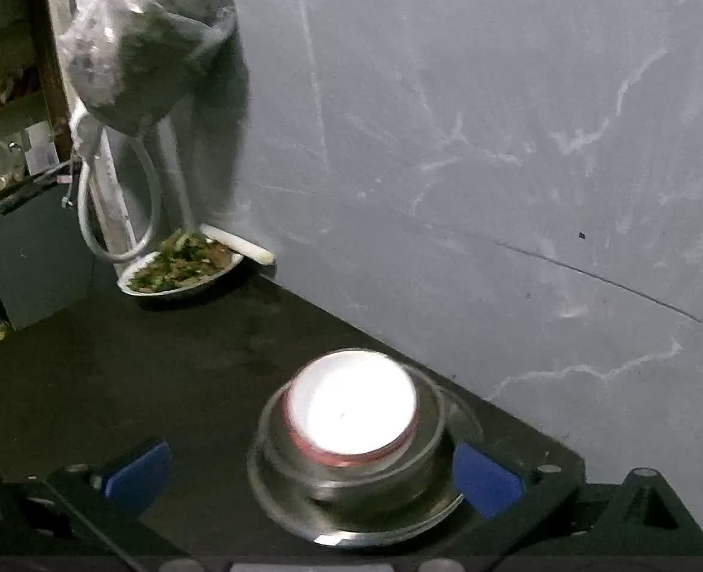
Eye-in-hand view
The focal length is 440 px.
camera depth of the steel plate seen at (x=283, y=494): 27.1cm
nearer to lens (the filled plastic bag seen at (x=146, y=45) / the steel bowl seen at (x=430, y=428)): The steel bowl
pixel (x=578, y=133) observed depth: 23.8cm
